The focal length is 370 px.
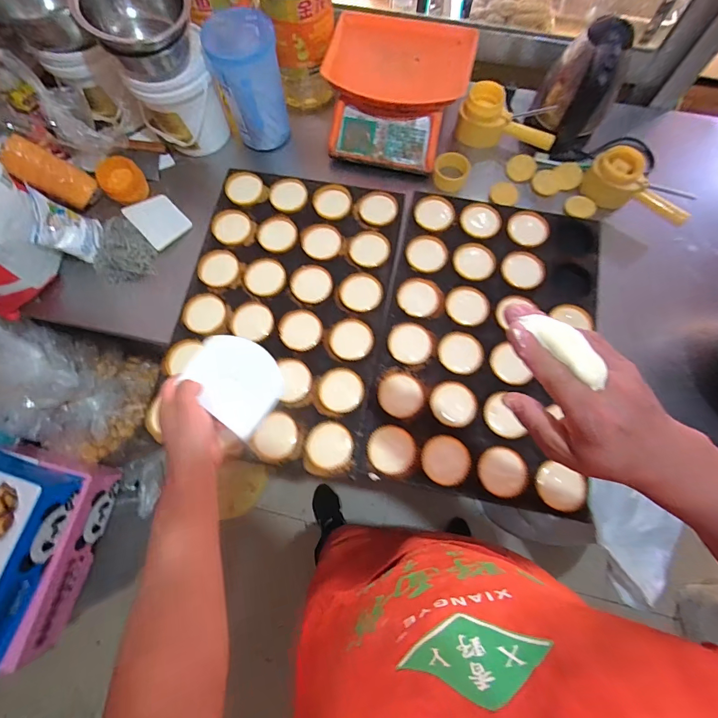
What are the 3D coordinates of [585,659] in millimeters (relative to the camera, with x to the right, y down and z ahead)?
(150, 199, 244)

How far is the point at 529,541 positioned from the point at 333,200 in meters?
1.27

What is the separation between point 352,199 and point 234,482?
89.1 centimetres

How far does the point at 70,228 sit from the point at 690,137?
5.146ft

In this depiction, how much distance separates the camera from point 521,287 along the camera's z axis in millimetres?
734

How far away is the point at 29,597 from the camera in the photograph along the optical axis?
2.549ft

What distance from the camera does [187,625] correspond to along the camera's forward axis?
1.074 feet

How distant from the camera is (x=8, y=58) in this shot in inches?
27.40

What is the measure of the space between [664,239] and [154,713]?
1.05 metres

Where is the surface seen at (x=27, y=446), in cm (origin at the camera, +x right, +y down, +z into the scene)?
(-89.0, 23.4, 98.8)

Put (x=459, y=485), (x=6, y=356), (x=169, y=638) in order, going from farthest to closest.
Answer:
(x=6, y=356) → (x=459, y=485) → (x=169, y=638)

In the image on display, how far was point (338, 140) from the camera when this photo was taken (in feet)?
2.66

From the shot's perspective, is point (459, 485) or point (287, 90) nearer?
point (459, 485)

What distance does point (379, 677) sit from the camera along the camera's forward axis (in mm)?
264

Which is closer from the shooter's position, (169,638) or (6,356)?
(169,638)

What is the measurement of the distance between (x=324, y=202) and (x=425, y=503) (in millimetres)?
1136

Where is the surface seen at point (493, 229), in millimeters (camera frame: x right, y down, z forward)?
(271, -260, 740)

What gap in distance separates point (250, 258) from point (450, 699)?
2.310 feet

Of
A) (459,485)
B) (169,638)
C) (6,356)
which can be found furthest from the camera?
(6,356)

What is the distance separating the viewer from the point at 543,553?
4.252 ft

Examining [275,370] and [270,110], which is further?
[270,110]

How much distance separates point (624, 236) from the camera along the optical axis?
81.5 cm

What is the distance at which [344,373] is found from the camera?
66.2 centimetres
